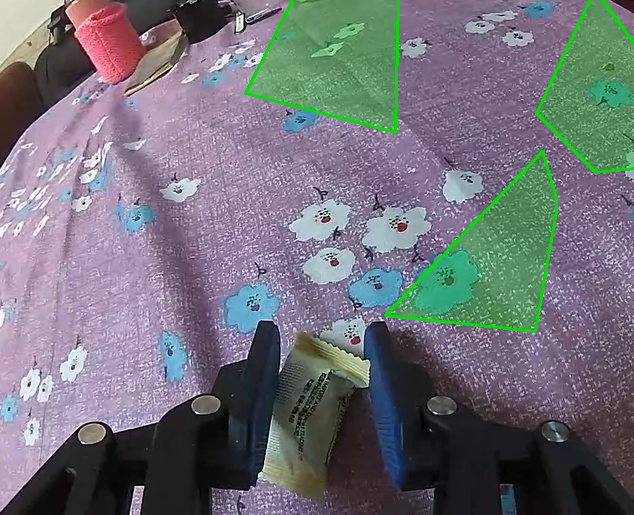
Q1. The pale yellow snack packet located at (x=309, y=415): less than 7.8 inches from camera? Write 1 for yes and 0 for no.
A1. 1

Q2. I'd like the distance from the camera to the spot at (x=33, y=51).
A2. Approximately 50.9 inches

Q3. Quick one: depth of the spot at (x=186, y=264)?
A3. Approximately 7.3 inches

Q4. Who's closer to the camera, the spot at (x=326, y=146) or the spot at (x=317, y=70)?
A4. The spot at (x=326, y=146)

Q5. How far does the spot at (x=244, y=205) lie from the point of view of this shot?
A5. Approximately 7.7 inches

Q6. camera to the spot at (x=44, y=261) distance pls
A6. Approximately 9.8 inches

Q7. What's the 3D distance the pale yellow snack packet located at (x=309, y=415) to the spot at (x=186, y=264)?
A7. Approximately 4.2 inches

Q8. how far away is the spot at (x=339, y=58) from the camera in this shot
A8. Approximately 9.8 inches

